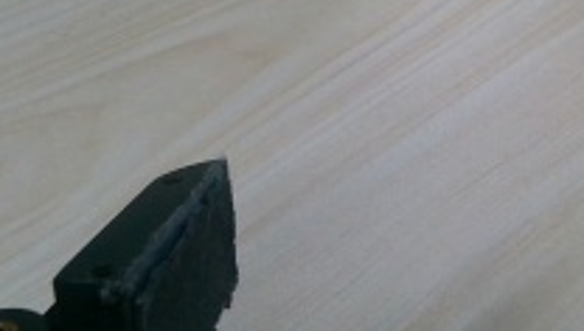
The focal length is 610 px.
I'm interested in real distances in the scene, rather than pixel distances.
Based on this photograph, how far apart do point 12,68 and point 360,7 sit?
0.369ft

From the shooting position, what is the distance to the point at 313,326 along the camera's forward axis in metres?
0.154

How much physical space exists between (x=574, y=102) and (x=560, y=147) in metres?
0.020

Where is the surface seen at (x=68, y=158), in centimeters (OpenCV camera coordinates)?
(-6.2, -0.2, 18.5)

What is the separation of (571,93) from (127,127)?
5.49 inches

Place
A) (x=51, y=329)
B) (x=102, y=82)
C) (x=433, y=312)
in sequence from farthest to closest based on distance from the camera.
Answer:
1. (x=102, y=82)
2. (x=433, y=312)
3. (x=51, y=329)

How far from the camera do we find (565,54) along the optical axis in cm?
19.8

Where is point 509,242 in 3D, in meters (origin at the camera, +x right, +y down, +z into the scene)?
(0.060, 0.021, 0.162)

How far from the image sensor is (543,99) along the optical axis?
188mm

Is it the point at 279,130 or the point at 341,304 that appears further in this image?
the point at 279,130

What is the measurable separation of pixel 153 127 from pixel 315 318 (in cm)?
7.6

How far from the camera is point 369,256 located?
0.163m

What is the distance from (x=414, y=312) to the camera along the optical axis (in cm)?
15.4

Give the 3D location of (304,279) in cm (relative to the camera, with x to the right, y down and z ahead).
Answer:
(0.4, 3.0, 16.1)

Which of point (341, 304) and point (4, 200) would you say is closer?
point (341, 304)

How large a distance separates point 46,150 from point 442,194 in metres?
0.114

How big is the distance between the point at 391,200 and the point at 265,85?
56 mm

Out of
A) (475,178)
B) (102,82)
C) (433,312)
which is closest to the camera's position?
(433,312)

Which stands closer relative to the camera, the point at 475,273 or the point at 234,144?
the point at 475,273

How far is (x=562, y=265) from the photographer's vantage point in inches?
6.20

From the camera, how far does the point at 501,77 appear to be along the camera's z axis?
19.3cm

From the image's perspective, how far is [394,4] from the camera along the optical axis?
0.213m

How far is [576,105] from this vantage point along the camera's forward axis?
186mm
